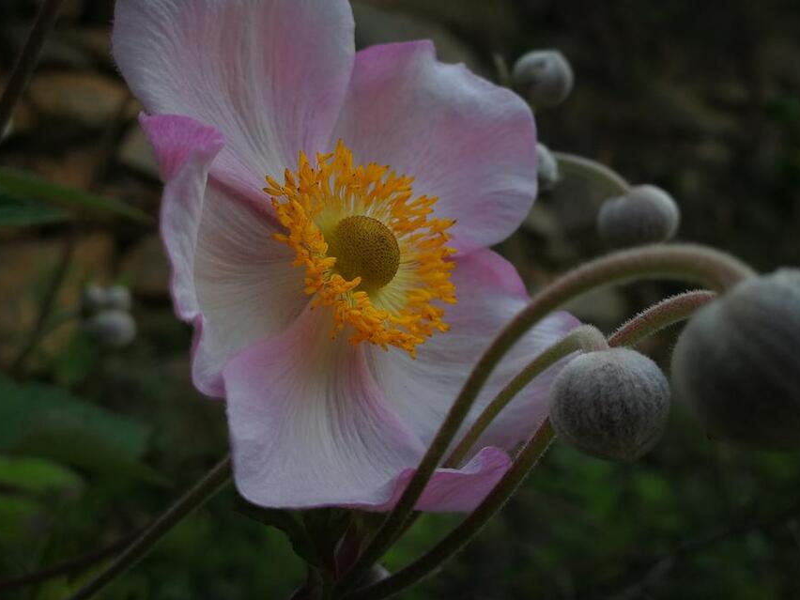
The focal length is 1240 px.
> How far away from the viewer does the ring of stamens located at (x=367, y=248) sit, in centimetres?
13.4 centimetres.
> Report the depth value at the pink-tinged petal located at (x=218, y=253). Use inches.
4.7 inches.
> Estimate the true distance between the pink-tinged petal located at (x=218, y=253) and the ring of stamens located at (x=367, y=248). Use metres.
0.019 metres.
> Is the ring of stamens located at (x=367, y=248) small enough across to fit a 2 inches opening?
Yep.
